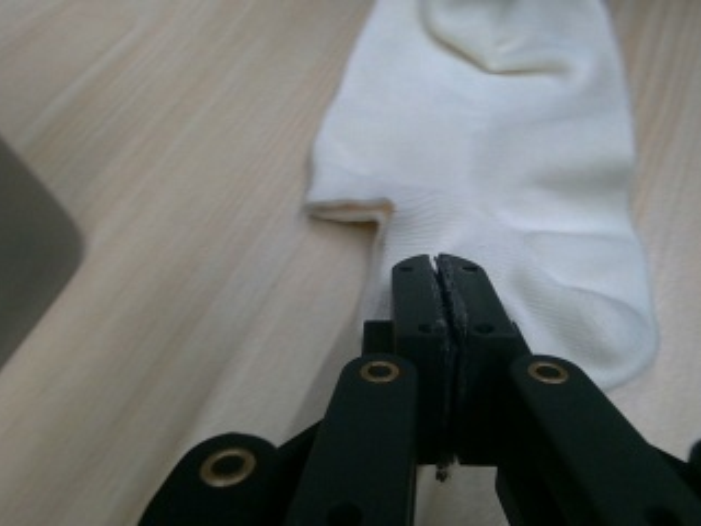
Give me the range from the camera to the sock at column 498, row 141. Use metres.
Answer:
0.125 meters
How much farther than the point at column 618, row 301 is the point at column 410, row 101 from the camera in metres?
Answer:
0.043 meters
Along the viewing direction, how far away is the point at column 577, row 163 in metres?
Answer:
0.128 meters
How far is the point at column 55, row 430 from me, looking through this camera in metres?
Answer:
0.109 meters
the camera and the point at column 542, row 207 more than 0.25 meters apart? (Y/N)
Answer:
N
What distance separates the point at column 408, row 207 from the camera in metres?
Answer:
0.110 meters
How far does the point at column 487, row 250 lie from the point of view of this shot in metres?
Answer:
0.103 meters
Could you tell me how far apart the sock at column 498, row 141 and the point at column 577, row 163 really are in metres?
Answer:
0.024 meters
